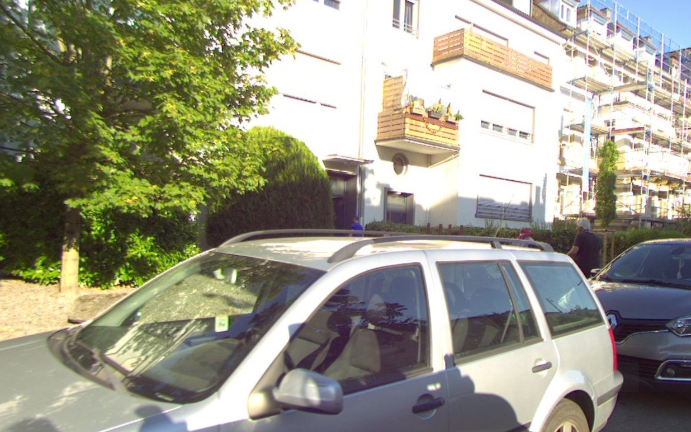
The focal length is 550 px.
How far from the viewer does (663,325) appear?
15.8 feet

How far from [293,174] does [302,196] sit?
0.51m

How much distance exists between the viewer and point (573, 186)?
27.7 meters

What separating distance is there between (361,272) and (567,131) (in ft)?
85.2

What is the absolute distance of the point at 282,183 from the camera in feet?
41.3

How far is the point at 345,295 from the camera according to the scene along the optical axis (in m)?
3.16

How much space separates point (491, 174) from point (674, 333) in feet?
52.8

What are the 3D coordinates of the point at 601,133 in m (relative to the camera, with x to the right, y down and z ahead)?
(12.86, -3.98, 28.02)

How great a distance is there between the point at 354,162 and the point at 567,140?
44.2 ft

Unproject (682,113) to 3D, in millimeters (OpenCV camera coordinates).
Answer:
(19446, -5631, 32096)

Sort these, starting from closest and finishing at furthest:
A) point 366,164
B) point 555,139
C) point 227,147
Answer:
point 227,147 < point 366,164 < point 555,139

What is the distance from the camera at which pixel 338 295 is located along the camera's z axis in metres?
3.24

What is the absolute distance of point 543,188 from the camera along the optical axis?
22549 millimetres

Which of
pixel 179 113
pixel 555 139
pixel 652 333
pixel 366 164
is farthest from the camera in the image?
pixel 555 139

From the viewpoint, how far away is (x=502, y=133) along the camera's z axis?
814 inches

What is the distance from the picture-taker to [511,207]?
2126 cm

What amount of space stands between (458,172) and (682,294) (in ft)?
46.9

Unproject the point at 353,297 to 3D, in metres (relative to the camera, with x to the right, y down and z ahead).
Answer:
(0.05, 0.45, 3.18)

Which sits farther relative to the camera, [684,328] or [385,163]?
[385,163]

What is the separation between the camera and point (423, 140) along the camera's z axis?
18054 mm

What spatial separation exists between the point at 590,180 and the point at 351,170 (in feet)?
43.7

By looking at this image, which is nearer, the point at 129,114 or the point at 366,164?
the point at 129,114

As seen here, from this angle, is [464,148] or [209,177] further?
[464,148]
